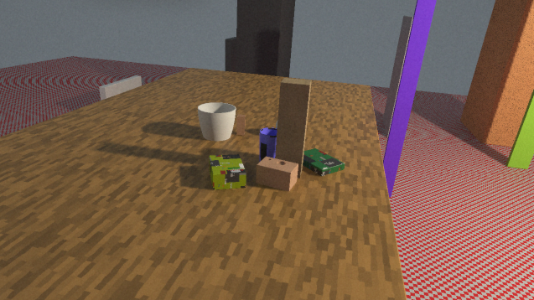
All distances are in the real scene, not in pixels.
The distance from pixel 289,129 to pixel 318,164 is 12.0 centimetres.
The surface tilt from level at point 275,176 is 90°.
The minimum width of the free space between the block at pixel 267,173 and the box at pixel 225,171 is 2.4 centimetres.
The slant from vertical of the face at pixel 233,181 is 0°.
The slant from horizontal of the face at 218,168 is 0°.
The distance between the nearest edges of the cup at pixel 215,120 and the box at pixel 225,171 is 15.3 centimetres.
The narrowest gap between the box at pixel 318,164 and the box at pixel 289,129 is 1.4 centimetres.
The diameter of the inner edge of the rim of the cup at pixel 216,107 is 9.3 centimetres.
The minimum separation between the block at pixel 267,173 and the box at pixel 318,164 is 6.1 centimetres.
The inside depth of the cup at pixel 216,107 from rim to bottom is 7.5 centimetres.
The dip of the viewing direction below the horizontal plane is 23°.
